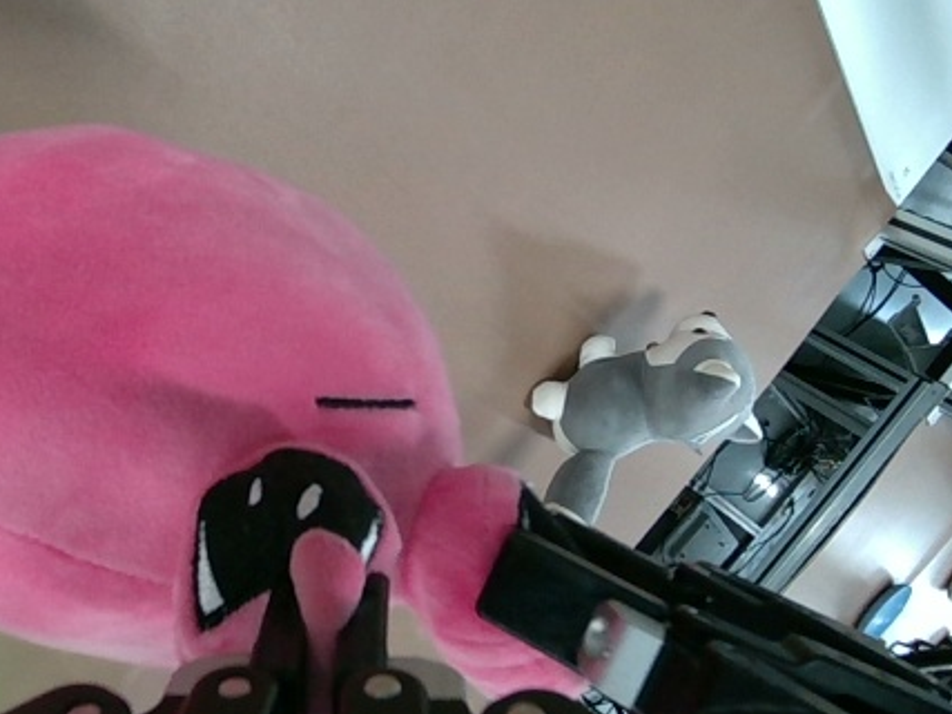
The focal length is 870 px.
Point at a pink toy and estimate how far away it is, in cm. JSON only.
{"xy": [88, 375], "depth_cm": 19.2}
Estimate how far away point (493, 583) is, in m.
0.199
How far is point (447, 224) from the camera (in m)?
0.705
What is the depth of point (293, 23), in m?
0.548
